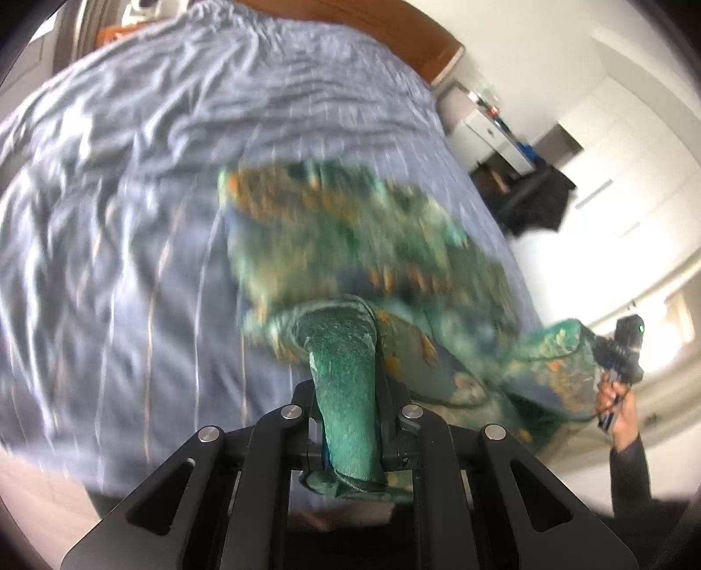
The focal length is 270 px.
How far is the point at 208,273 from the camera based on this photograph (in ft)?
0.874

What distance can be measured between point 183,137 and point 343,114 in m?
0.498

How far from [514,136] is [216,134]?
2733 mm

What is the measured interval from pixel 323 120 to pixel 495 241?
619mm

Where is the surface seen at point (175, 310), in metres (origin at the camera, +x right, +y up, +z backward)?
(-0.173, -0.021, -0.230)

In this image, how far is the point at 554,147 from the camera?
183.4 cm

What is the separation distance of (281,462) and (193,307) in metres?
0.234

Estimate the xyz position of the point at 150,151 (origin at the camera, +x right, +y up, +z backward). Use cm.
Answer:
(-28.9, 20.3, -27.6)

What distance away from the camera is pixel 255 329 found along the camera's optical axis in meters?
0.264

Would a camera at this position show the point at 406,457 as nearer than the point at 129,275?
Yes

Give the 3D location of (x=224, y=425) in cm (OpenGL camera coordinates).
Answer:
(-11.5, -12.7, -21.1)

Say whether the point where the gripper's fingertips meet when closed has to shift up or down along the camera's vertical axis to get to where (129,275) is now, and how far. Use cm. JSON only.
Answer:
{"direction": "up", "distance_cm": 4.9}

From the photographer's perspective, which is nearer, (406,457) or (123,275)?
(406,457)

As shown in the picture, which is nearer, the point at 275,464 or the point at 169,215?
the point at 275,464

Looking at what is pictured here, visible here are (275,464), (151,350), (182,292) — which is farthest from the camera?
(182,292)

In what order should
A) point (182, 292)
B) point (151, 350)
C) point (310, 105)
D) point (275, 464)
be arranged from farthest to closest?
point (310, 105) > point (182, 292) > point (151, 350) > point (275, 464)

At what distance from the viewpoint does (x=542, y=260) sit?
6.262 ft

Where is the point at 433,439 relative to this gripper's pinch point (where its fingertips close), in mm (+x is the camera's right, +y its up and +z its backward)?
(24, -7, 67)

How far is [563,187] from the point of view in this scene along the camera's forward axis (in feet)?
4.913

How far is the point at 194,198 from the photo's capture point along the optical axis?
0.962 feet

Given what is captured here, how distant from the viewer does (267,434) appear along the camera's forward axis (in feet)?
0.217

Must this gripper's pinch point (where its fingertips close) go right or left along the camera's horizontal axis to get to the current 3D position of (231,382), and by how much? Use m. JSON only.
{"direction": "left", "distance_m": 0.113}

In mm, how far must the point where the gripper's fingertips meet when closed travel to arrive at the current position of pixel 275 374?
159

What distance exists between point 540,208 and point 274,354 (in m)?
2.251

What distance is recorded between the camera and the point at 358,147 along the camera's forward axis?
585mm

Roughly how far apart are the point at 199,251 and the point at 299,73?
0.843 meters

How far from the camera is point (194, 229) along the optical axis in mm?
277
